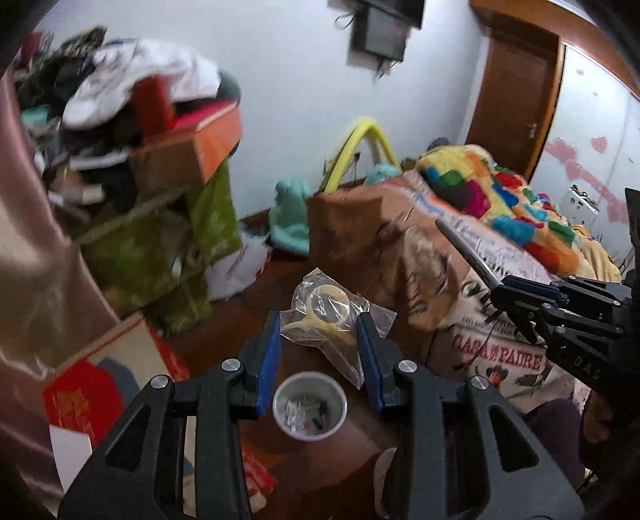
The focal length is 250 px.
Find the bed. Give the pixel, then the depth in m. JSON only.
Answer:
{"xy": [472, 280], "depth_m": 0.488}

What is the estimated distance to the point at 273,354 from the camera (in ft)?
0.31

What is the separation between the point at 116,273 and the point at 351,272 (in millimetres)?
590

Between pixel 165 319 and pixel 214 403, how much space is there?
0.83m

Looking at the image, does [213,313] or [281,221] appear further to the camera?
[281,221]

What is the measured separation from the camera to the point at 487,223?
0.75 m

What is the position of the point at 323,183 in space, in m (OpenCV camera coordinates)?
(0.020, -0.449, 1.431)

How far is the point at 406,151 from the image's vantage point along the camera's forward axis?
1.84m

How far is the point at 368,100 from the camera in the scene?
1.24 m

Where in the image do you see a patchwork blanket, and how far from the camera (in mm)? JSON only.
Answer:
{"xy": [500, 200], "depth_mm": 789}

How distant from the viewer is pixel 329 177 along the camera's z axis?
1.40 metres

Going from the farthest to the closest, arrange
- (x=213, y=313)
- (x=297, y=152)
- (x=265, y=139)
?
(x=297, y=152)
(x=265, y=139)
(x=213, y=313)

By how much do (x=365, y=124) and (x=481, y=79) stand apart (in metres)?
2.21

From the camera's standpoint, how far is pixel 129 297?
1.580 ft

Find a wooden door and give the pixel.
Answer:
[516,88]

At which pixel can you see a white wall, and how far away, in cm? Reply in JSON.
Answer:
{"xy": [288, 100], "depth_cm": 94.9}

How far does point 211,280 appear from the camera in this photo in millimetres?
890

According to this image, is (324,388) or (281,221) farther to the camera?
(281,221)

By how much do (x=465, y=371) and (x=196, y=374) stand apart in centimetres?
80.6

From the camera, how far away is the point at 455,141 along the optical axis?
2475 millimetres

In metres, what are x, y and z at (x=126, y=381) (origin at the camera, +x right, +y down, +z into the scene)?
(-0.376, 0.238, 0.319)
